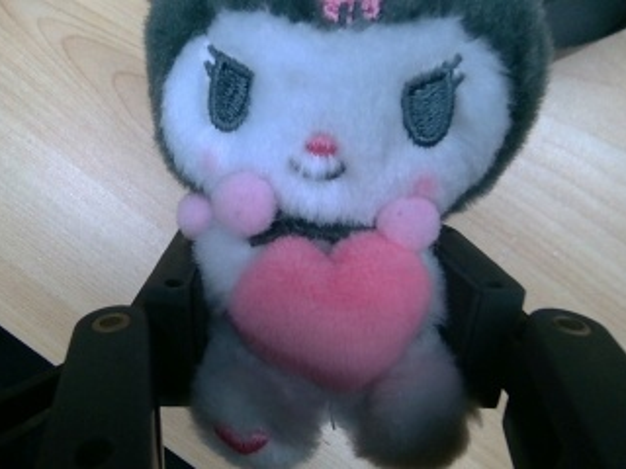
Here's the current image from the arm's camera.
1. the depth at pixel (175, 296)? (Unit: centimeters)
7.1 centimeters or so.
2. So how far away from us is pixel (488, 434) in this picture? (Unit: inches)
Close to 8.5 inches.
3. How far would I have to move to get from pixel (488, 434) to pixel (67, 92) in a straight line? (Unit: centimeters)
Best guess: 26.4 centimeters.
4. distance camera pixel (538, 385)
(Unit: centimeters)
Roughly 6.3 centimeters.
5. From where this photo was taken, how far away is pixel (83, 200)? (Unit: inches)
I'd estimate 7.9 inches.
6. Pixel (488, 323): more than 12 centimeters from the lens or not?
no
